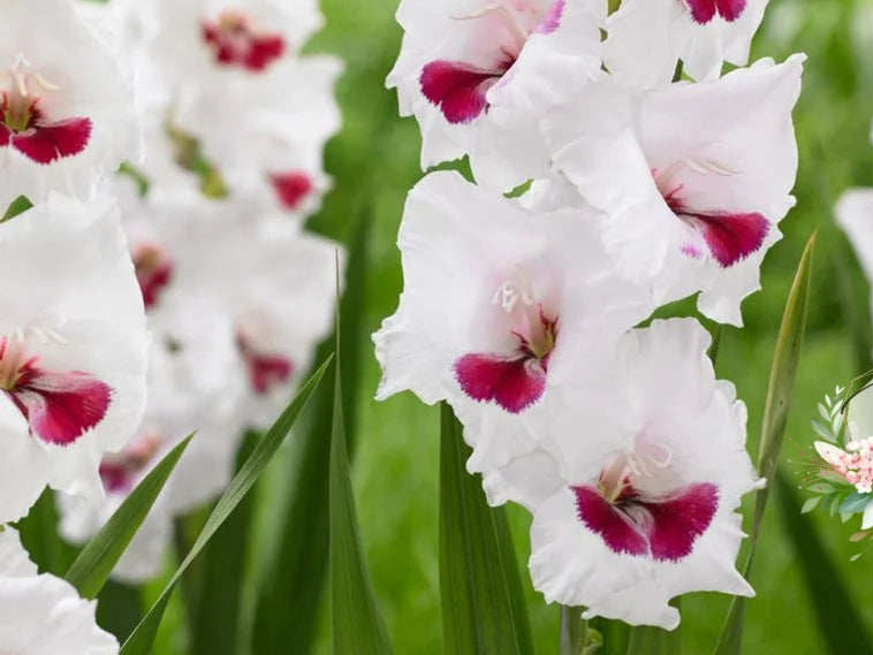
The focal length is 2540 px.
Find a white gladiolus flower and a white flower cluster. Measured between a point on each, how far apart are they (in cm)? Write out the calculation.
White gladiolus flower: at (502, 321), depth ≈ 99.5 cm
White flower cluster: at (591, 105), depth ≈ 96.5 cm
Offset across the image ≈ 9.2 cm
Depth offset = 99.5 − 96.5 = 3.0 cm
Straight-line distance = √(offset across the image² + depth offset²) = √(9.2² + 3.0²) = 9.7 cm
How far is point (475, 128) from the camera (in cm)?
100.0
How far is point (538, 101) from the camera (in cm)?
95.7
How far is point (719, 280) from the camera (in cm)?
99.0
